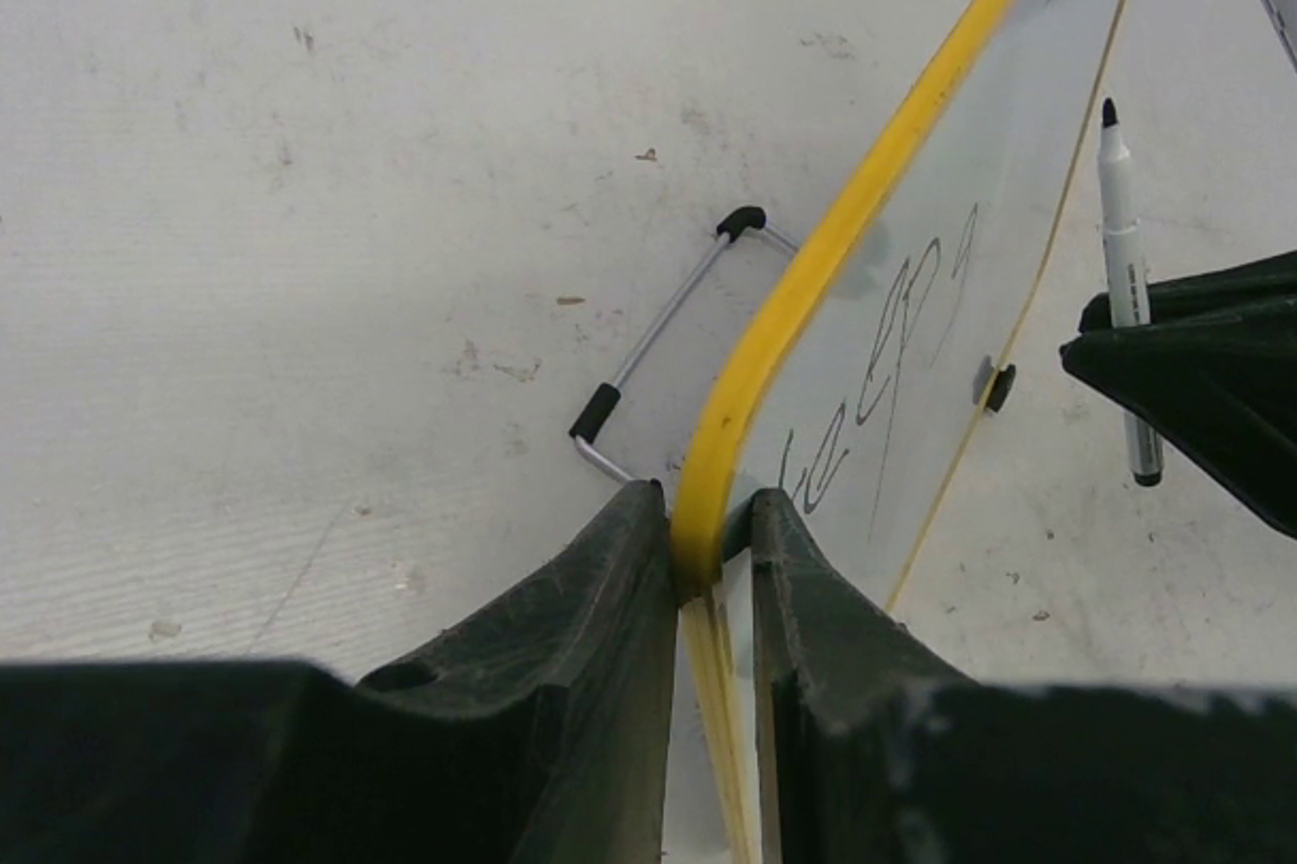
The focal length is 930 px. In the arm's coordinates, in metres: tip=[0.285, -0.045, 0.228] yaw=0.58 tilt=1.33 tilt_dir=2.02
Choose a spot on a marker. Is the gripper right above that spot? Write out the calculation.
Marker: pixel (1125, 250)
Going straight down, the gripper lands at: (707, 504)
Error right in the image ≈ 0.131 m
Error up in the image ≈ 0.096 m
Image right, in the arm's axes = (cos(yaw), sin(yaw)) = (cos(0.58), sin(0.58)) = (0.836, 0.548)
Image up, in the arm's axes = (-sin(yaw), cos(yaw)) = (-0.548, 0.836)
Move = error right × image right + error up × image up = 0.131 × (0.836, 0.548) + 0.096 × (-0.548, 0.836) = (0.057, 0.152) m
Goal = tip + move = (0.285, -0.045) + (0.057, 0.152) = (0.342, 0.107) m
Length of the move = √(0.057² + 0.152²) = 0.162 m
Lined up (within 0.02 m)? 0.162 ≥ 0.02, so no
